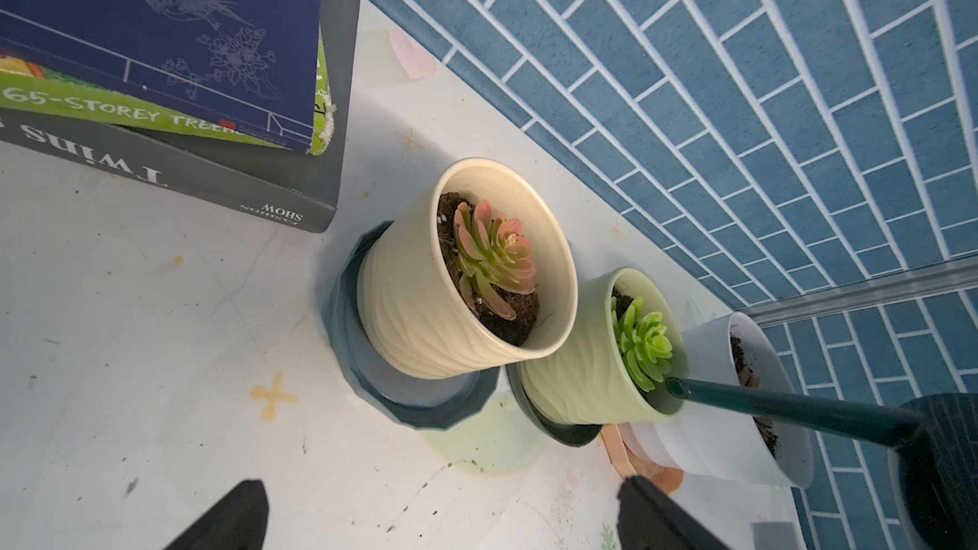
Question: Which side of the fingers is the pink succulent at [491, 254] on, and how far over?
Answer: That's 2.6cm to the right.

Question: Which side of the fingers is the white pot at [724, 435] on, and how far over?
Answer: That's 20.8cm to the right.

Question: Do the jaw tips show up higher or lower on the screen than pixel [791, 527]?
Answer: The jaw tips are higher in the image.

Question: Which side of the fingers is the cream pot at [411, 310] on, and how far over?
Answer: That's 1.6cm to the left.

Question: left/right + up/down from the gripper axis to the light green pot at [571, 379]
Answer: To center the light green pot at [571, 379] on the tool axis, the gripper moves 8.9cm to the right and 8.8cm down.

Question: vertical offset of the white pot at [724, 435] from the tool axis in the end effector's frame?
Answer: The up/down move of the end effector in its own frame that lines it up with the white pot at [724, 435] is 13.3cm down.

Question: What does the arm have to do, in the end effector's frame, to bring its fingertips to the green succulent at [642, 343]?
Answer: Go 13.7cm to the right, 6.6cm down and 14.3cm forward.

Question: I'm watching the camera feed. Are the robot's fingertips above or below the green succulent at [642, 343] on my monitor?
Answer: The robot's fingertips appear below the green succulent at [642, 343] in the 2D image.

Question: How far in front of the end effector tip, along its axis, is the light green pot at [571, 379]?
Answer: 13.4cm ahead.

